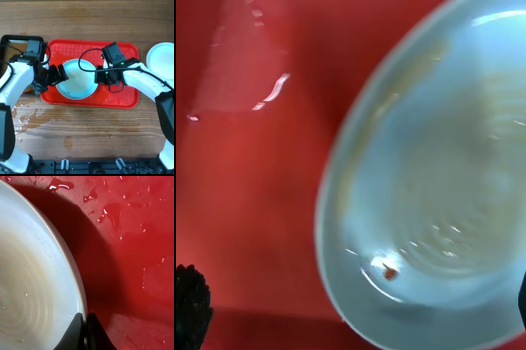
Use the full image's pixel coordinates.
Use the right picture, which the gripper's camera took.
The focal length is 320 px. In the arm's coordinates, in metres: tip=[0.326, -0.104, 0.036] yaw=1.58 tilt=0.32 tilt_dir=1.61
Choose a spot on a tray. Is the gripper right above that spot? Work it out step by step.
Tray: at (227, 195)
Where the gripper would land: (330, 218)
Gap right in the image ~ -0.038 m
Gap up in the image ~ 0.013 m
Image right, in the arm's axes = (cos(yaw), sin(yaw)) = (cos(1.58), sin(1.58)) = (-0.009, 1.000)
Image up, in the arm's axes = (-sin(yaw), cos(yaw)) = (-1.000, -0.009)
Move = gap right * image right + gap up * image up = -0.038 * (-0.009, 1.000) + 0.013 * (-1.000, -0.009) = (-0.013, -0.038) m
New position = tip + move = (0.326, -0.104) + (-0.013, -0.038) = (0.313, -0.142) m
Length of the move = sqrt((-0.013)**2 + (-0.038)**2) = 0.040 m
Lined up (within 0.02 m)? 0.040 >= 0.02, so no
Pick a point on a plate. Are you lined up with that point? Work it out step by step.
Plate: at (490, 166)
Where the gripper would land: (330, 218)
Gap right in the image ~ 0.077 m
Gap up in the image ~ 0.011 m
Image right, in the arm's axes = (cos(yaw), sin(yaw)) = (cos(1.58), sin(1.58)) = (-0.009, 1.000)
Image up, in the arm's axes = (-sin(yaw), cos(yaw)) = (-1.000, -0.009)
Move = gap right * image right + gap up * image up = 0.077 * (-0.009, 1.000) + 0.011 * (-1.000, -0.009) = (-0.012, 0.077) m
New position = tip + move = (0.326, -0.104) + (-0.012, 0.077) = (0.314, -0.027) m
Length of the move = sqrt((-0.012)**2 + 0.077**2) = 0.078 m
Lined up (within 0.02 m)? 0.078 >= 0.02, so no
